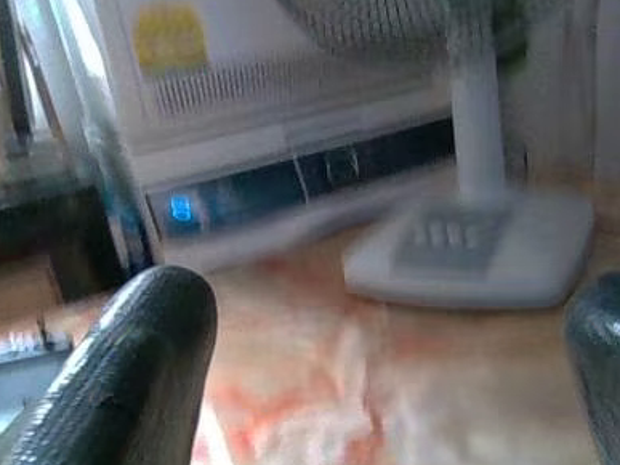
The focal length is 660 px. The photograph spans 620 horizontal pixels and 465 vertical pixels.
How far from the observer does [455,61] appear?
2.059ft

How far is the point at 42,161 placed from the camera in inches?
42.86

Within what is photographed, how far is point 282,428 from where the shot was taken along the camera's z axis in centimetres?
50.1

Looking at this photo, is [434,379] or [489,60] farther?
[489,60]

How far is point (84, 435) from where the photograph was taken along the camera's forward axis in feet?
0.207

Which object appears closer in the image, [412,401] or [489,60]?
[412,401]

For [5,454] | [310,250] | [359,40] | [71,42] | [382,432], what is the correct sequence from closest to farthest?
[5,454] < [382,432] < [359,40] < [310,250] < [71,42]

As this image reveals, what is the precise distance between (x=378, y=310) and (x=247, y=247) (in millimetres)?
335

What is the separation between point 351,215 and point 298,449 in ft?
1.833

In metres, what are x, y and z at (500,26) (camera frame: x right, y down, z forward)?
(0.185, -0.198, 0.627)

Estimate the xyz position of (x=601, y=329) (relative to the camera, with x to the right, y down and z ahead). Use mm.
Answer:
(43, 14, 92)

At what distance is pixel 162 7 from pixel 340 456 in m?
0.637

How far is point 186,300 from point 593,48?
94.1cm

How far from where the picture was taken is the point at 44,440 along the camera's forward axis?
0.062 metres

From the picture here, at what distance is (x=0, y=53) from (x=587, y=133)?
852 mm

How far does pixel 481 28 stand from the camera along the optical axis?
24.83 inches

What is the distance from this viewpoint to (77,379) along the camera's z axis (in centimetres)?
7.1

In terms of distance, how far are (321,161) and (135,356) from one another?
3.105 ft

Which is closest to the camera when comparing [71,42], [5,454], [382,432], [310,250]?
[5,454]

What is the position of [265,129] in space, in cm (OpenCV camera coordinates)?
(-6.4, -15.1, 97.7)

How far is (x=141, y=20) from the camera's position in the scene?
85.9cm

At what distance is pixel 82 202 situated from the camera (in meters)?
1.015

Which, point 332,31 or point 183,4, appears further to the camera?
point 183,4
